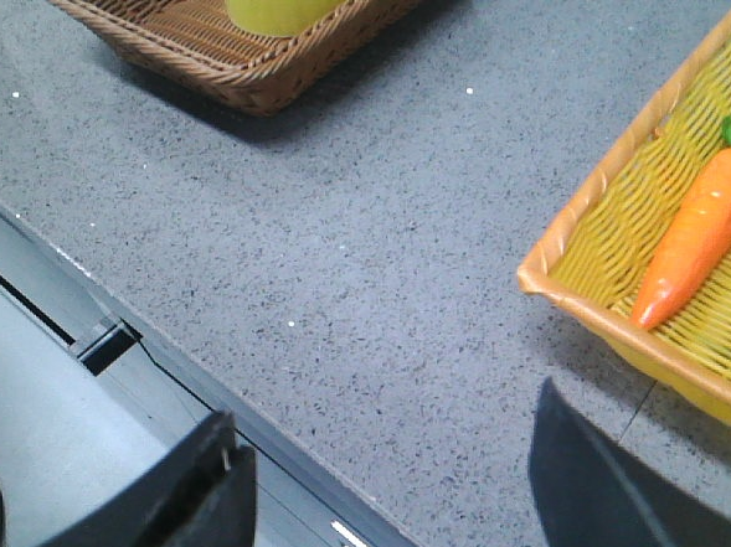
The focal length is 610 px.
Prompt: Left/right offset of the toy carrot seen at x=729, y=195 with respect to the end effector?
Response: 19 centimetres right

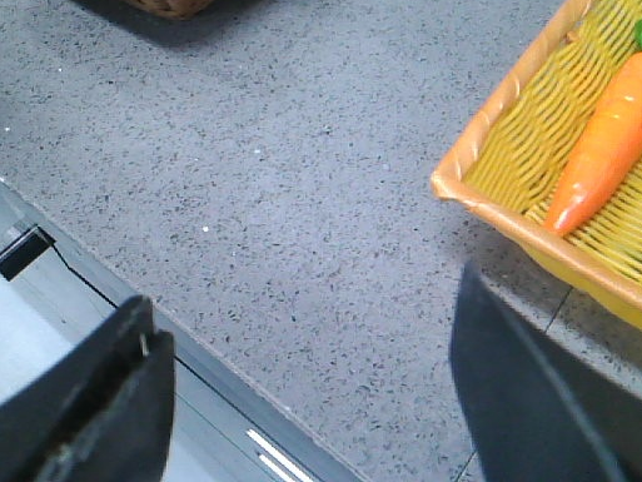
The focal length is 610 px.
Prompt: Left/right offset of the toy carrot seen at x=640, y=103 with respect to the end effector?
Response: 18 centimetres right

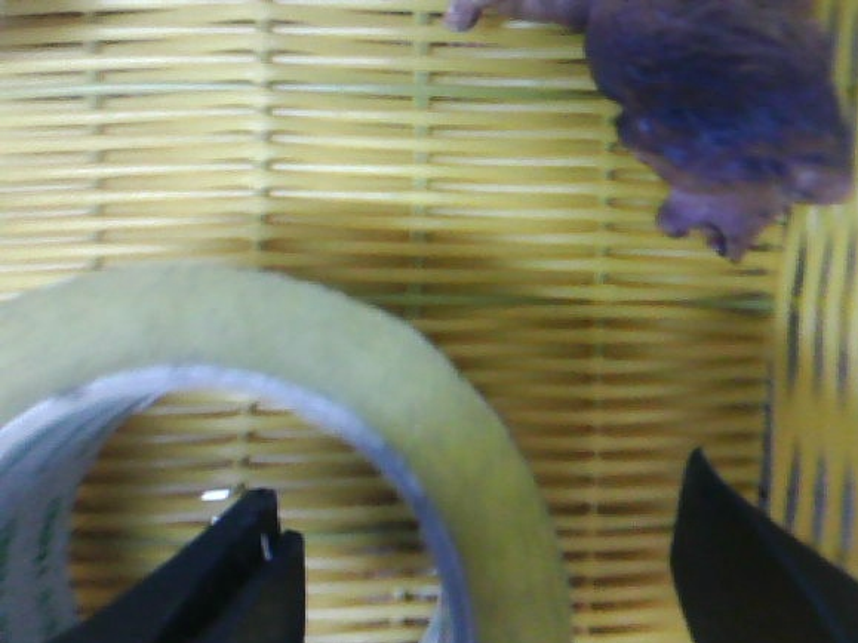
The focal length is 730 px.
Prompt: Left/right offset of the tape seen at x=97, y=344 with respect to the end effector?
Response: 5 centimetres left

